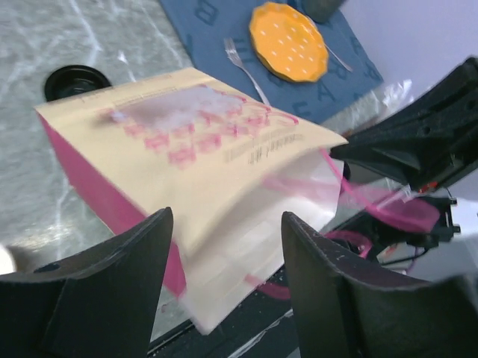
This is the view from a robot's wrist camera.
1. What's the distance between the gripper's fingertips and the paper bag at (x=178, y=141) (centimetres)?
11.6 centimeters
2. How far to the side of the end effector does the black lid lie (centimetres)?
24.4 centimeters left
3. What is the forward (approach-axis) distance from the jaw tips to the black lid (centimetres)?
29.4 centimeters
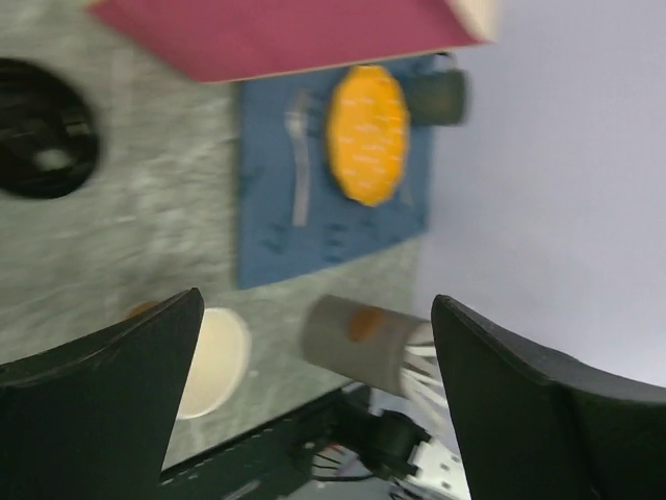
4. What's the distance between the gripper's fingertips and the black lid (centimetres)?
26.0 centimeters
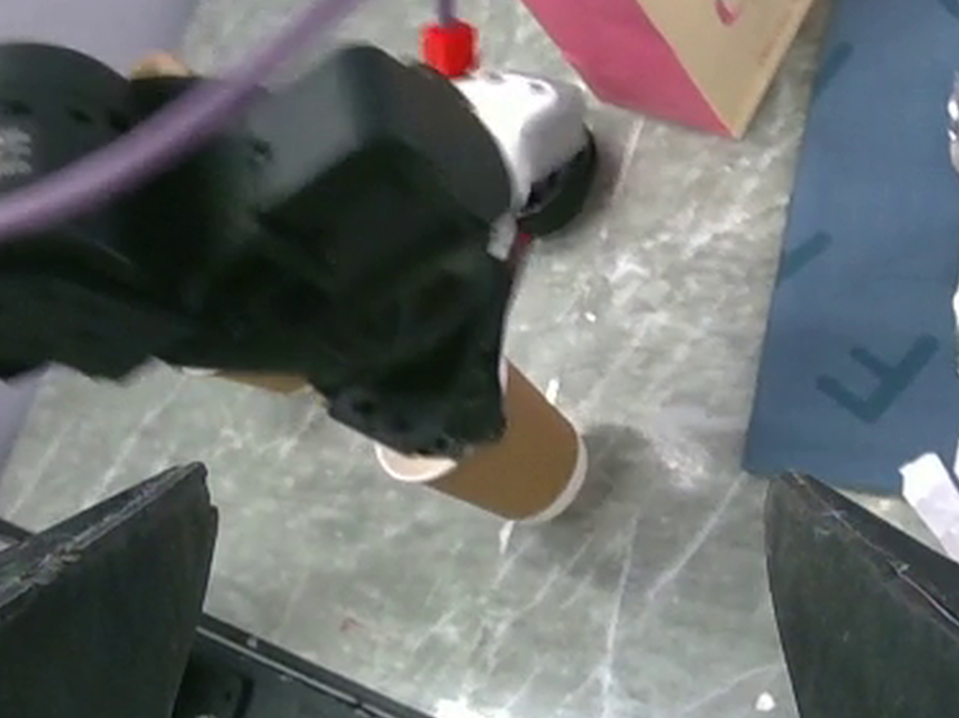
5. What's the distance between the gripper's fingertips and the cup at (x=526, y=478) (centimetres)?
36.6 centimeters
